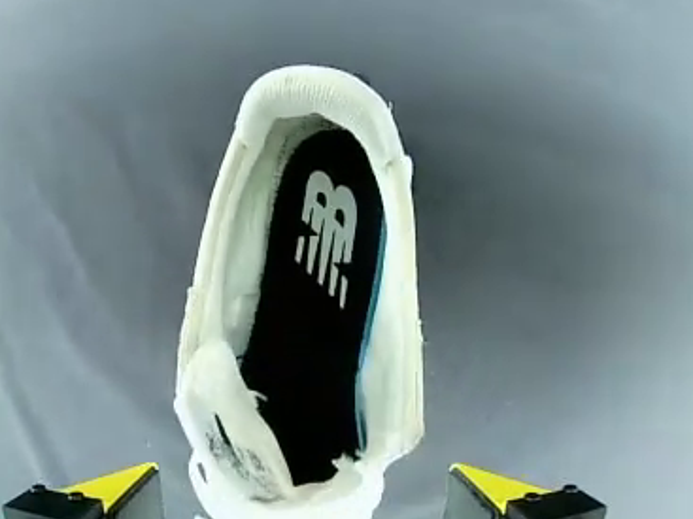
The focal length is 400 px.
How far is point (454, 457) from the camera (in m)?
0.243
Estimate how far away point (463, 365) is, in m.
0.229
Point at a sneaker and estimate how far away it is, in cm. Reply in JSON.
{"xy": [306, 350], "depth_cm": 18.8}
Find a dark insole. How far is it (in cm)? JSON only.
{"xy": [329, 217], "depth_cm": 17.4}
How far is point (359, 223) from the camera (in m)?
0.167
